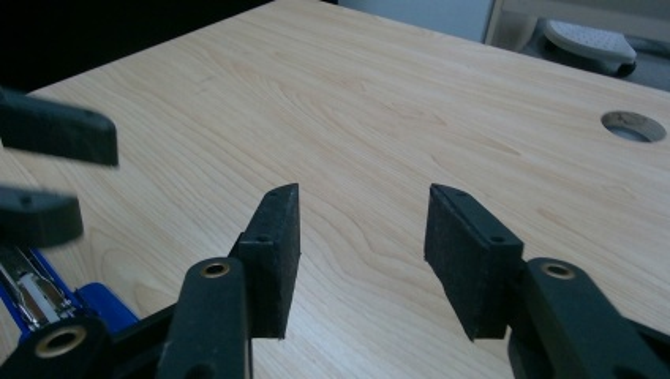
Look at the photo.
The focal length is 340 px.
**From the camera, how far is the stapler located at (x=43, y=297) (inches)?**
7.2

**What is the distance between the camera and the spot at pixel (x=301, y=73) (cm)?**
41.1

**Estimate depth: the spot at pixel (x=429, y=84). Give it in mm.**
379

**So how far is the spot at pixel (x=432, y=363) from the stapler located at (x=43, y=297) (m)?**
0.211

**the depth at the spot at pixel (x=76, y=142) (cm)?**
13.6

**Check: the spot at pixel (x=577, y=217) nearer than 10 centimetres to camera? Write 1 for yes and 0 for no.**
0

